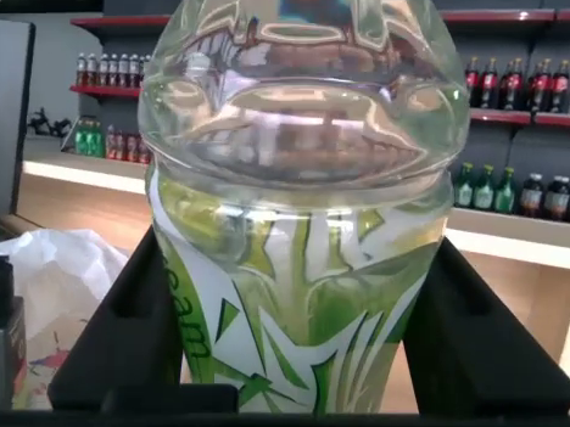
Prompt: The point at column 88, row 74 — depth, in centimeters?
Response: 211 cm or so.

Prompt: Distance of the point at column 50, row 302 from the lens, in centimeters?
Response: It's 38 cm away.

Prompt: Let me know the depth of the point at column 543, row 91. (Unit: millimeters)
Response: Its depth is about 1611 mm.

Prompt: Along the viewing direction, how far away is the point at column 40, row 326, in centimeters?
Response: The point at column 40, row 326 sits about 38 cm away.

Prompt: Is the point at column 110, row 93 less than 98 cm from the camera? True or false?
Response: false

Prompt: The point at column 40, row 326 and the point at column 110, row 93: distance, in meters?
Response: About 2.01 m, straight-line.

